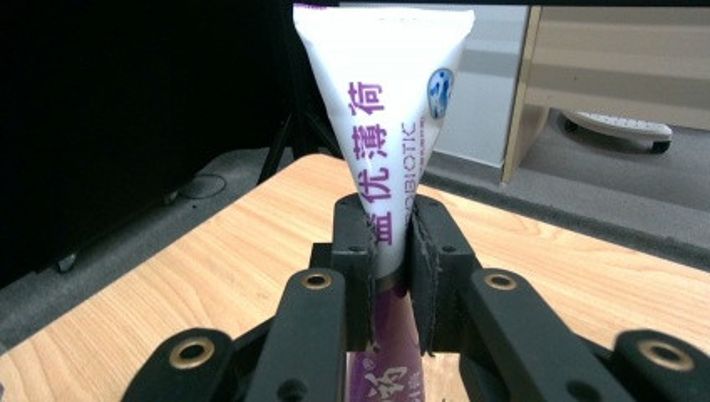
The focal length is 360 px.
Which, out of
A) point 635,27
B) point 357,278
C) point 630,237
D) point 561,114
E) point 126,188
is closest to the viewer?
point 357,278

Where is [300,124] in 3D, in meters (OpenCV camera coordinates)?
(-0.202, -0.296, 1.394)

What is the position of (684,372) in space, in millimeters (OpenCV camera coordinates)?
(47, 24, 51)

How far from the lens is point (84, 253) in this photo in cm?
134.3

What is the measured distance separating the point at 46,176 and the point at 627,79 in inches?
68.32

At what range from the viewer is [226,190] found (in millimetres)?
1610

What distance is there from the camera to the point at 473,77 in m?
1.250

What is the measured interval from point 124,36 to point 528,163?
59.68 inches

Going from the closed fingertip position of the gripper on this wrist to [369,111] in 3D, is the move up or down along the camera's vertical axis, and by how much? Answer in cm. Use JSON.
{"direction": "up", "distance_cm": 2.8}

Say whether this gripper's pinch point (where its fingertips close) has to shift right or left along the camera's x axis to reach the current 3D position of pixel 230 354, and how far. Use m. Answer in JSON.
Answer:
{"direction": "left", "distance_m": 0.029}

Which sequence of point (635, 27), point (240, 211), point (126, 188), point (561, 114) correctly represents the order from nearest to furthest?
1. point (240, 211)
2. point (635, 27)
3. point (126, 188)
4. point (561, 114)

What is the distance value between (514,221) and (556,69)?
3.218 feet

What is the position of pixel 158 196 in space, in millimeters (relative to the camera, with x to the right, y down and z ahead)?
(-778, -21, 1442)

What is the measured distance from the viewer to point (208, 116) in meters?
1.485

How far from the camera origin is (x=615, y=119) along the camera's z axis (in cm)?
147.2

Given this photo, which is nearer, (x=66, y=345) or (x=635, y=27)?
(x=66, y=345)

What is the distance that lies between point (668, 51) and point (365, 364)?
49.08 inches

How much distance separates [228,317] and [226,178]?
1.494 meters

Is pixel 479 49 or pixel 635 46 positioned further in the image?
pixel 479 49

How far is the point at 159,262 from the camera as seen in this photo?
0.342m

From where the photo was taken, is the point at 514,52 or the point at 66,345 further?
the point at 514,52

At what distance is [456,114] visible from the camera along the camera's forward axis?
135.9 centimetres

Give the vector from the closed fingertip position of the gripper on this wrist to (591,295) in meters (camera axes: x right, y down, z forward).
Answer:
(0.172, 0.063, 0.162)

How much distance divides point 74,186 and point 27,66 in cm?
38.1

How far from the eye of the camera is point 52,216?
3.816 ft

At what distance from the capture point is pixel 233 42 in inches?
56.42

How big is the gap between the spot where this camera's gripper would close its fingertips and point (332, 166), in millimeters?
353
